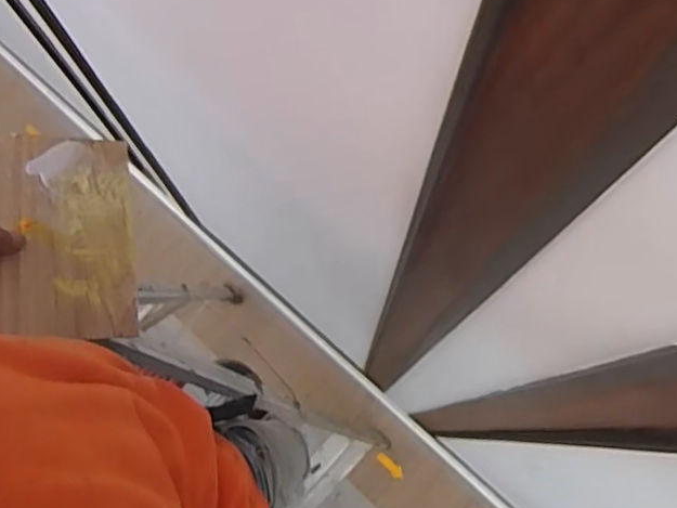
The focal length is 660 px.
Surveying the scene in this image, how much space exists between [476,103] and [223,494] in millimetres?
365

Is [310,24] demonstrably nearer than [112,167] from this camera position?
No

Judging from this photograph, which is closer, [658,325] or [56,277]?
[658,325]

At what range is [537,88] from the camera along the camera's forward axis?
340mm

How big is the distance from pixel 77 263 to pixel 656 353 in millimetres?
560

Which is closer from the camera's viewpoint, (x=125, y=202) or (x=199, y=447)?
(x=199, y=447)

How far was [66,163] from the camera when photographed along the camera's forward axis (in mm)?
771

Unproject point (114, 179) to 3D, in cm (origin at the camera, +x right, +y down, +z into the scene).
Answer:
(-25.8, -8.6, 77.5)

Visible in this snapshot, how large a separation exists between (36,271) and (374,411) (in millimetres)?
2354

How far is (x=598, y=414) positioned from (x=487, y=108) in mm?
461

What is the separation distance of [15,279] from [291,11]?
36.48 inches

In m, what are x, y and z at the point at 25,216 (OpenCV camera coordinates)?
(-0.329, -0.040, 0.710)

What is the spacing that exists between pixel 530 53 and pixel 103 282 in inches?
20.83

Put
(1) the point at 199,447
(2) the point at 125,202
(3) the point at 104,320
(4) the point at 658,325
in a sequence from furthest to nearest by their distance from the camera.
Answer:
(2) the point at 125,202 → (3) the point at 104,320 → (1) the point at 199,447 → (4) the point at 658,325

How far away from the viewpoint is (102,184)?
2.523ft

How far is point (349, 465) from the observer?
253.2cm

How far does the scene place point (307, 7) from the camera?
1.384 meters

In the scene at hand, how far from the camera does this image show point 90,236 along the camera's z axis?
724 mm

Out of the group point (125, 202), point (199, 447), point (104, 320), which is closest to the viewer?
point (199, 447)

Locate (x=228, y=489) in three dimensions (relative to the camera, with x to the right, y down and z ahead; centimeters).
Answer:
(-9.1, 19.3, 55.0)

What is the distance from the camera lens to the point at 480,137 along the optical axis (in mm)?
415

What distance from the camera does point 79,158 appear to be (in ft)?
2.555

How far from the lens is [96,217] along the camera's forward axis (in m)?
0.740
